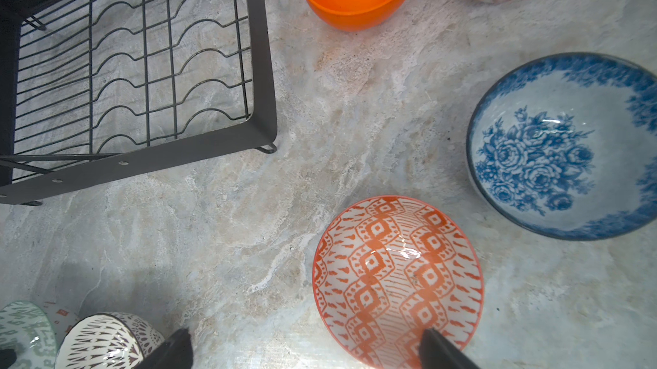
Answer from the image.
Which half, bottom or top, does the blue-and-white floral bowl at [570, 146] occupy after the frame is given a three-quarter turn anticlockwise? bottom
Would lifting the blue-and-white floral bowl at [570, 146] straight up in the picture leave it on the right side of the image? yes
